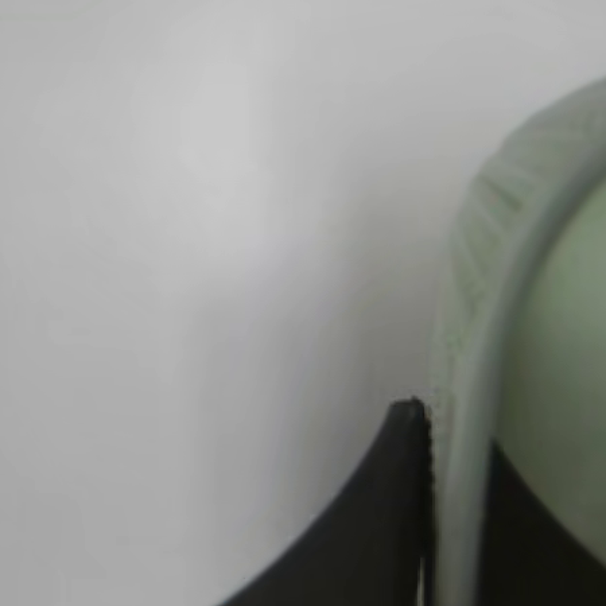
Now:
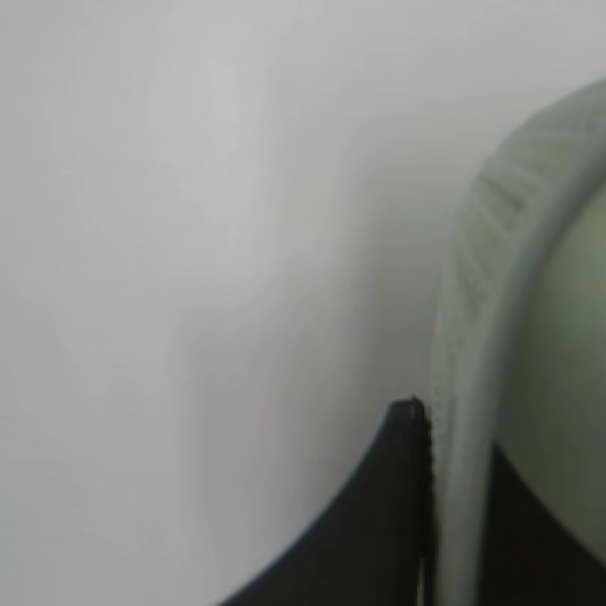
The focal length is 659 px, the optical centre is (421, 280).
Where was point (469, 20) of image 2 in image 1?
[407, 136]
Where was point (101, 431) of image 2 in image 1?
[86, 485]
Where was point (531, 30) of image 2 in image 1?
[460, 144]
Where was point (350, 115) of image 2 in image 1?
[306, 214]
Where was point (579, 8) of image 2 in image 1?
[500, 127]
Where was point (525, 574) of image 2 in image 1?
on the gripper
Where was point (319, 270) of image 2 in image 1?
[279, 344]
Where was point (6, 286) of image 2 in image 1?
[5, 360]
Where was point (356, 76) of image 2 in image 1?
[311, 181]
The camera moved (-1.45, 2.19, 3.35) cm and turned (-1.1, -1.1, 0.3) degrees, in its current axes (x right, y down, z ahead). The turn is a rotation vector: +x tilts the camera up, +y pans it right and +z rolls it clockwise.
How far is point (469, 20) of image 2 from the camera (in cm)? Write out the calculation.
Match in image 1: (407, 136)
Lens distortion: small
Corrected for the turn = (407, 136) rotated by (1.1, 1.1, -0.3) degrees = (419, 123)
Shift in y = 123 - 20 = 103 px
Pixels from centre = 123 - 280 = -157 px
Depth = (focal length * move down - pixels from centre * move ahead) / shift = (659 * 2.19 - (-157) * 3.35) / 103 = (1443.21 - (-525.95)) / 103 = 1969.16 / 103 = 19.1 cm
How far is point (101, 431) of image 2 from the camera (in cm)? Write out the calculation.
Match in image 1: (86, 485)
Lens distortion: small
Corrected for the turn = (86, 485) rotated by (1.1, 1.1, -0.3) degrees = (105, 471)
Shift in y = 471 - 431 = 40 px
Pixels from centre = 471 - 280 = 191 px
Depth = (focal length * move down - pixels from centre * move ahead) / shift = (659 * 2.19 - 191 * 3.35) / 40 = (1443.21 - 639.85) / 40 = 803.36 / 40 = 20.1 cm
